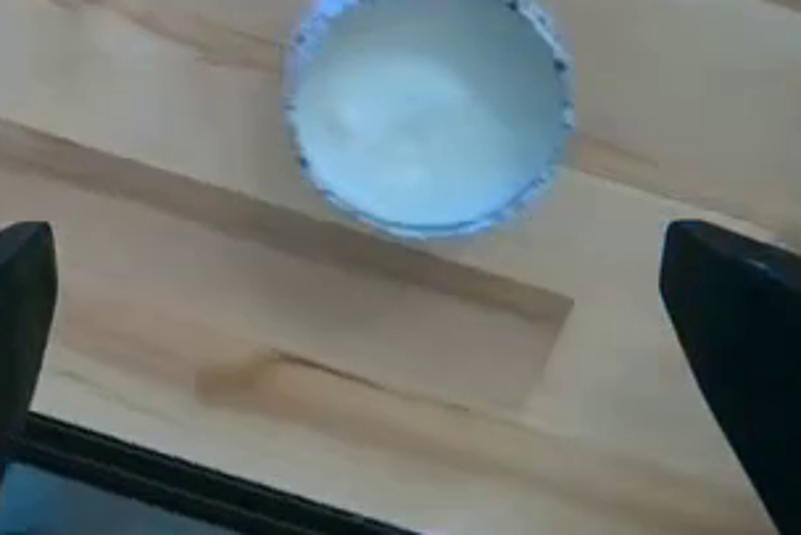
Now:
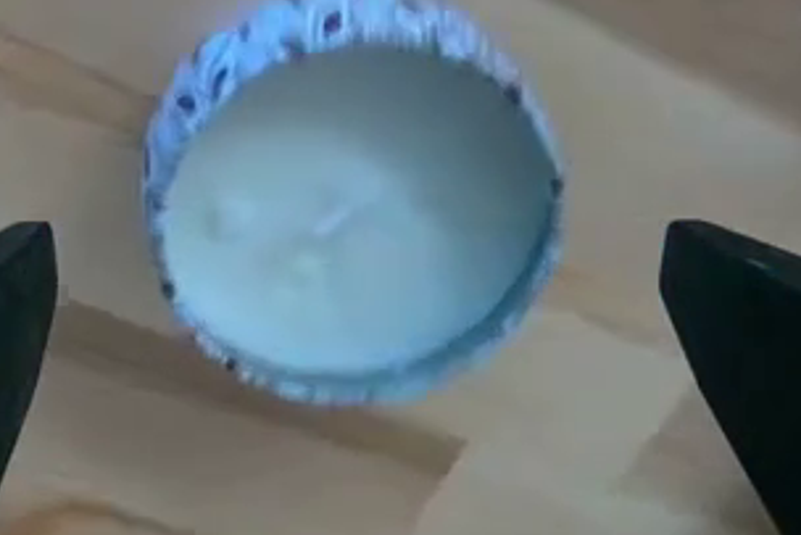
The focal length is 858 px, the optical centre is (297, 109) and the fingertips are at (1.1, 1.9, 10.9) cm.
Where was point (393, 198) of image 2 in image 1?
[450, 92]
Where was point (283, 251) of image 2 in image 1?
[384, 140]
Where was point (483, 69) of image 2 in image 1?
out of view
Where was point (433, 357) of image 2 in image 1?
[498, 209]
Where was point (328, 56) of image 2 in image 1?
out of view
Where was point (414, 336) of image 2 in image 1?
[483, 196]
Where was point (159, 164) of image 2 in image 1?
[289, 81]
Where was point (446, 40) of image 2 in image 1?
out of view
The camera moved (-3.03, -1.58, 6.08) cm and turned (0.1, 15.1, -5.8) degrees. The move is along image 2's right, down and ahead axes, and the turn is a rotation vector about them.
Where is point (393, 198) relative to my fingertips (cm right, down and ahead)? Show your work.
Same point in image 1: (450, 92)
Lens distortion: small
Without the rotation = (450, 92) rotated by (-0.1, -15.1, 5.8) degrees = (223, 98)
Disparity in x = 223 - 393 = -170 px
Pixels from centre = 223 - 297 = -74 px
Depth = (focal length * move right - pixels from centre * move ahead) / disparity = (858 * (-3.03) - (-74) * 6.08) / (-170) = (-2599.74 - (-449.92)) / (-170) = -2149.82 / (-170) = 12.6 cm
Right of the camera = (x - centre x) * depth / focal length = (393 - 297) * 12.6 / 858 = 1.4 cm
Down from the camera = (y - centre y) * depth / focal length = (198 - 109) * 12.6 / 858 = 1.3 cm
Offset = (right, down, depth) - fingertips = (1.4, 1.3, 12.6) - (1.1, 1.9, 10.9) = (0.3, -0.6, 1.7) cm
Would closing now pinch that exact spot? no
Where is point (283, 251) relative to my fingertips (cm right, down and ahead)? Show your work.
Same point in image 1: (384, 140)
Lens distortion: small
Without the rotation = (384, 140) rotated by (-0.1, -15.1, 5.8) degrees = (153, 139)
Disparity in x = 153 - 283 = -130 px
Pixels from centre = 153 - 297 = -144 px
Depth = (focal length * move right - pixels from centre * move ahead) / disparity = (858 * (-3.03) - (-144) * 6.08) / (-130) = (-2599.74 - (-875.52)) / (-130) = -1724.22 / (-130) = 13.3 cm
Right of the camera = (x - centre x) * depth / focal length = (283 - 297) * 13.3 / 858 = -0.2 cm
Down from the camera = (y - centre y) * depth / focal length = (251 - 109) * 13.3 / 858 = 2.2 cm
Offset = (right, down, depth) - fingertips = (-0.2, 2.2, 13.3) - (1.1, 1.9, 10.9) = (-1.3, 0.3, 2.4) cm
Would closing now pinch that exact spot? no
